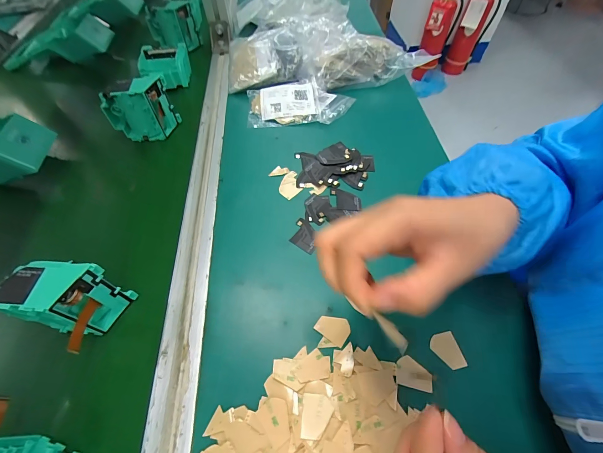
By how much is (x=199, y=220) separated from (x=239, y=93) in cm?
23.7

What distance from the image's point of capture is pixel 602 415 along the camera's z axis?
0.159m

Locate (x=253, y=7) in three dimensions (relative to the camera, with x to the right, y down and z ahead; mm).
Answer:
(-99, -453, 594)

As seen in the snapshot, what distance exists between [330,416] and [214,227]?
0.216 metres

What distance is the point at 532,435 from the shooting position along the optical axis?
0.211 m

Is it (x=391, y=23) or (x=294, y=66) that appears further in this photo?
(x=391, y=23)

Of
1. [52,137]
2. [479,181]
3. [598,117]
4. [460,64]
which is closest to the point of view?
[479,181]

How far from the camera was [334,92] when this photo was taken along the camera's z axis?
1.501 feet

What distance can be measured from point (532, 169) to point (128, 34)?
0.815 m

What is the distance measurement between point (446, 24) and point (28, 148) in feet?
6.107

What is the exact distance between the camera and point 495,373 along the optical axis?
0.239m

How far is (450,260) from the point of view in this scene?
6.18 inches

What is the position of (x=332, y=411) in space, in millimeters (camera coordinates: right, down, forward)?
(24, 141, 220)

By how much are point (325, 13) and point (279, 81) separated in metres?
0.253

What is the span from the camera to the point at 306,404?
223 millimetres

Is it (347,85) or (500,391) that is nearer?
(500,391)

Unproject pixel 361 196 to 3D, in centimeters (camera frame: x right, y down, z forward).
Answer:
(7.3, -3.7, 34.9)

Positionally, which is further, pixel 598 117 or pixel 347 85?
pixel 347 85

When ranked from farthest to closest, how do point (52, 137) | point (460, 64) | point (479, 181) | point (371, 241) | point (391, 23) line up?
point (391, 23) → point (460, 64) → point (52, 137) → point (479, 181) → point (371, 241)

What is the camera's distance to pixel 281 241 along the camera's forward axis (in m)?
0.313

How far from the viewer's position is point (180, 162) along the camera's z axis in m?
0.487

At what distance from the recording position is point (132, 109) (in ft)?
1.242

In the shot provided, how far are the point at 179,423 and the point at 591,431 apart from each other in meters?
0.269
